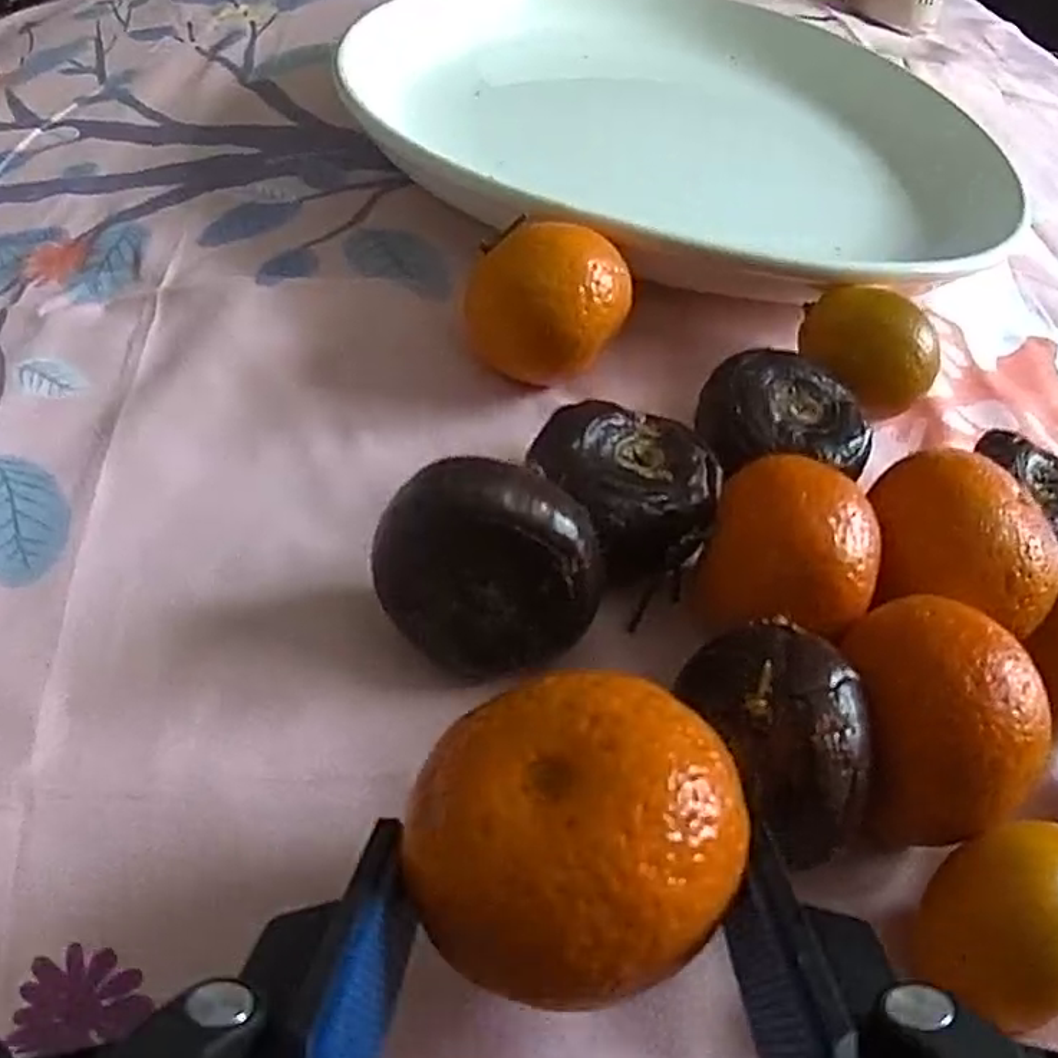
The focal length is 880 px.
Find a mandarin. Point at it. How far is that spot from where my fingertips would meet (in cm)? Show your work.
Where the fingertips would meet: at (564, 843), depth ≈ 13.1 cm
Mandarin: at (574, 836), depth ≈ 9.4 cm
Forward = object depth - fingertip depth = 9.4 - 13.1 = -3.7 cm
Right of the fingertips ≈ 0.1 cm
Down from the fingertips ≈ -1.0 cm
Distance = sqrt(forward^2 + right^2 + down^2) = sqrt((-3.7)^2 + 0.1^2 + (-1.0)^2) = 3.8 cm
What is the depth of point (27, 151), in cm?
27.5
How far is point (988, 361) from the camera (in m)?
0.25
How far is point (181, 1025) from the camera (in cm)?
6.9
